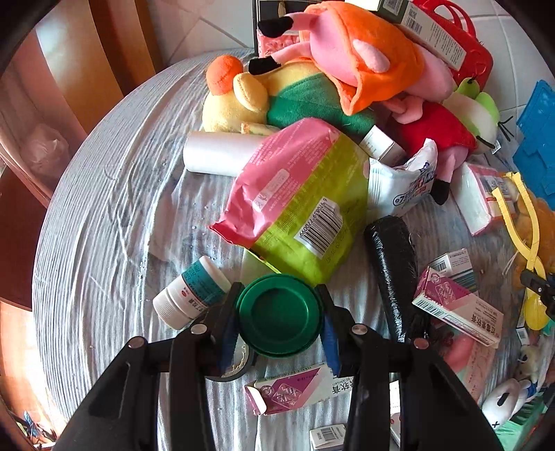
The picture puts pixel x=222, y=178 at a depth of 22.0 centimeters.
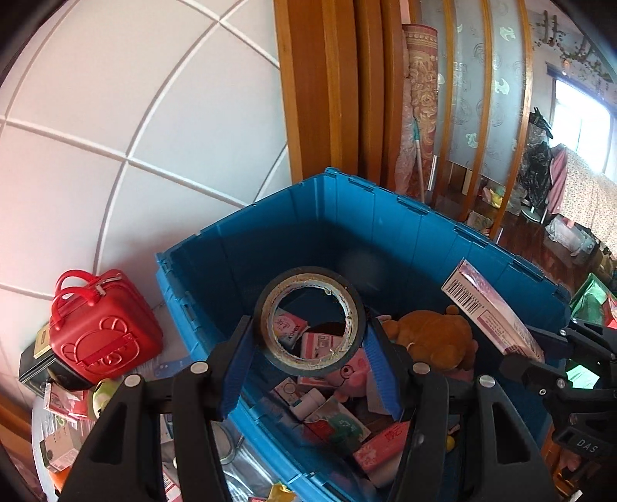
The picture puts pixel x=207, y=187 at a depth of 59.6 centimeters.
